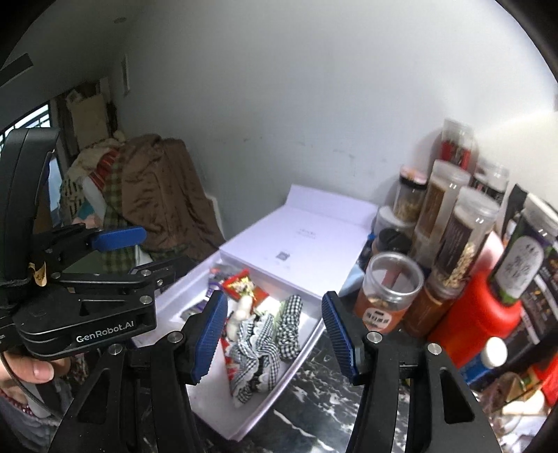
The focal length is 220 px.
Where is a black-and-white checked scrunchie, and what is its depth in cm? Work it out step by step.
Location: (291, 307)
Edge pixels: (276, 326), (298, 328)
Apparent size = √((298 - 276)² + (328 - 326)²) = 22 px
Actual size ≈ 2.8 cm
Distance from the camera = focal length × actual size / apparent size = 220 × 2.8 / 22 = 28.0 cm
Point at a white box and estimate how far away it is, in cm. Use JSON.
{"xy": [322, 230], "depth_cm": 42.7}
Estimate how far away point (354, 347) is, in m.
0.072
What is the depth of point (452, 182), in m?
0.199
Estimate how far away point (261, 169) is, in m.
0.631
